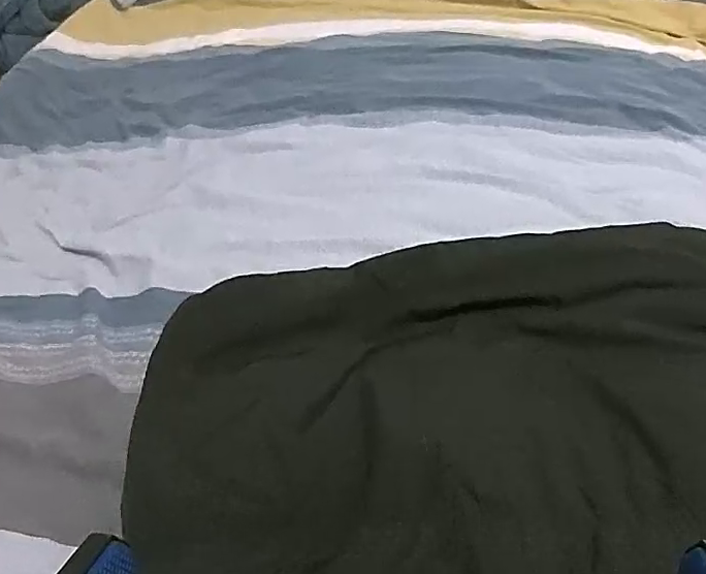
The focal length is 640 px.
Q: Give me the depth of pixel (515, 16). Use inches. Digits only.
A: 42.0
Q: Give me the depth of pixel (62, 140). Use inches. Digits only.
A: 33.3
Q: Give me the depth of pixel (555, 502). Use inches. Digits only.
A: 10.2
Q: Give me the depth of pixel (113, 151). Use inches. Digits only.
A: 31.8
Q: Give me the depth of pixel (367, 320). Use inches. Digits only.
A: 14.1
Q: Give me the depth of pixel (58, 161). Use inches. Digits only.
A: 31.6
